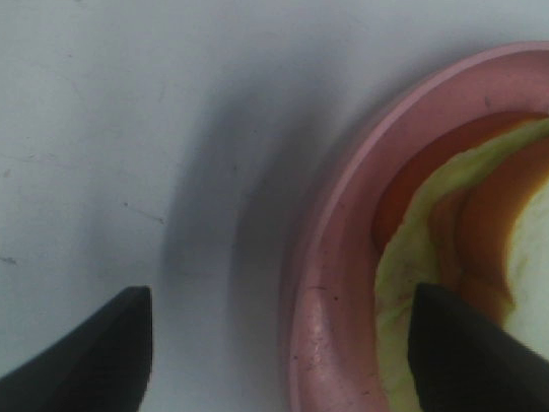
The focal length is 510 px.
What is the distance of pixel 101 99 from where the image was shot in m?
0.15

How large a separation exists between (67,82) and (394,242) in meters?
0.11

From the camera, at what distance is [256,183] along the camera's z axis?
0.574 ft

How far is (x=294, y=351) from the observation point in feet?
0.53

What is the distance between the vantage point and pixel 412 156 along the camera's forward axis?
18.3 centimetres

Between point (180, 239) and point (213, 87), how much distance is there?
0.168 feet

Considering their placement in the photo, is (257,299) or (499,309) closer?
(499,309)

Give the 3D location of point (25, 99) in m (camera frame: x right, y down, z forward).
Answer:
(-0.070, -0.030, 0.144)

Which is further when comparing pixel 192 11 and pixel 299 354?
pixel 299 354

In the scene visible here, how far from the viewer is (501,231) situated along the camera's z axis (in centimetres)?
15.7

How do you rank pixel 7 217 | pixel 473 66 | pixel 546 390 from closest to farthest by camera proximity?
pixel 546 390 → pixel 7 217 → pixel 473 66

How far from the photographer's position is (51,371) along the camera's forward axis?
81 mm

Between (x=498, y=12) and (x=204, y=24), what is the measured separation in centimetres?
12.4

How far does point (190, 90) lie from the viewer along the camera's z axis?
0.16 metres

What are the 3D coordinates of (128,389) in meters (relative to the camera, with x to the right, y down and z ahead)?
(-0.029, 0.036, 0.102)

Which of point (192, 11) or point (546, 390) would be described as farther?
point (192, 11)

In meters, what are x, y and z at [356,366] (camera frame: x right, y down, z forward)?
(0.031, 0.061, 0.195)

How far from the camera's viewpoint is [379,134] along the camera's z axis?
153mm

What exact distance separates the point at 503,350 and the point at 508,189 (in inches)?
3.34

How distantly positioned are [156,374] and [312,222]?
73 mm

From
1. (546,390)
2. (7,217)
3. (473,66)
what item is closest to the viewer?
(546,390)

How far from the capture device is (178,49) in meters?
0.16

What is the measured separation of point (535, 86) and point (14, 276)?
187mm
